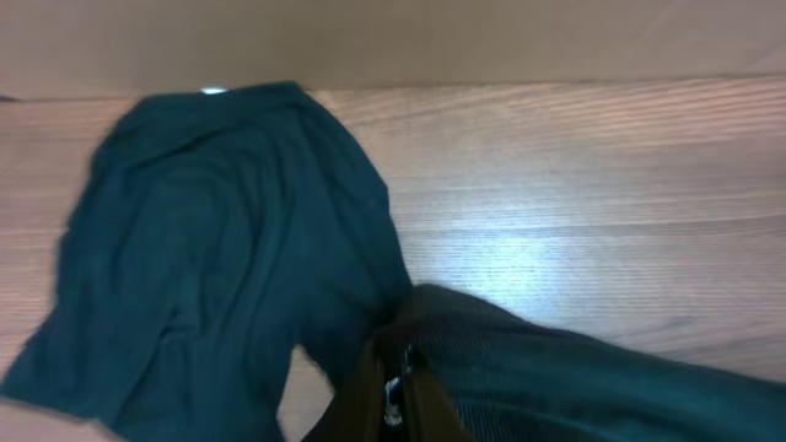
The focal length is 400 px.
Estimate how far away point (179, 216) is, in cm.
41.5
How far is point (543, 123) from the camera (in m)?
0.43
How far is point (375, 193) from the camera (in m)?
0.41
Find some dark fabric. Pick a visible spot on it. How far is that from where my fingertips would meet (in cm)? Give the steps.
Where the fingertips would meet: at (390, 363), depth ≈ 9.5 cm
Dark fabric: at (230, 253), depth ≈ 40.1 cm
Ahead = object depth - fingertip depth = 40.1 - 9.5 = 30.6 cm
Right of the fingertips ≈ -16.5 cm
Down from the fingertips ≈ -0.2 cm
Total distance = √(ahead² + right² + down²) = √(30.6² + (-16.5)² + (-0.2)²) = 34.8 cm
